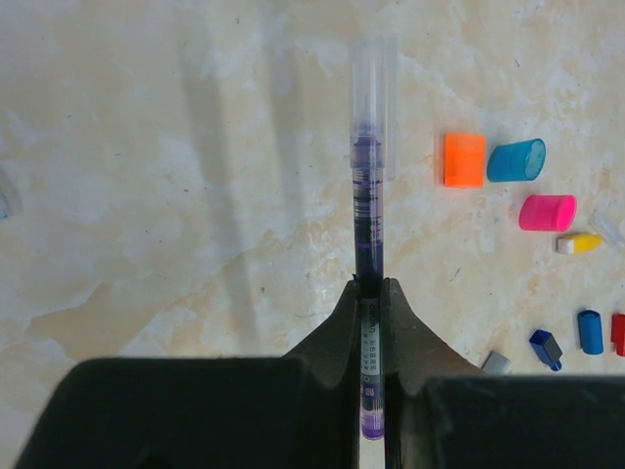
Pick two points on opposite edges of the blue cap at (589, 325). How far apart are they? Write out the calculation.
Real size ≈ 3.4 cm
Endpoints: (588, 309), (592, 353)
Apparent size = √((592 − 588)² + (353 − 309)²) = 44 px
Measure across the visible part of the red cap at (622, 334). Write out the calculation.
Real size ≈ 3.5 cm
Endpoints: (622, 314), (622, 356)
Apparent size = 356 − 314 = 42 px
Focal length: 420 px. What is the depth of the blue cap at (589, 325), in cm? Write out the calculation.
Depth = focal length × real size ÷ apparent size = 420 × 3.4 ÷ 44 = 32.5 cm
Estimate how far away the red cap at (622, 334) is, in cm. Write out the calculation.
Depth = focal length × real size ÷ apparent size = 420 × 3.5 ÷ 42 = 35.0 cm
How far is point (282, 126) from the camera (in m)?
0.20
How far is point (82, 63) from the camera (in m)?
0.16
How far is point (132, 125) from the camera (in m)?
0.17
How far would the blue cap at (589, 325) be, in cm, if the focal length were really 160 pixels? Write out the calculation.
Depth = focal length × real size ÷ apparent size = 160 × 3.4 ÷ 44 = 12.4 cm
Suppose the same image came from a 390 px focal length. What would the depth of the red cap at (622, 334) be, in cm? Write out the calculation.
Depth = focal length × real size ÷ apparent size = 390 × 3.5 ÷ 42 = 32.5 cm
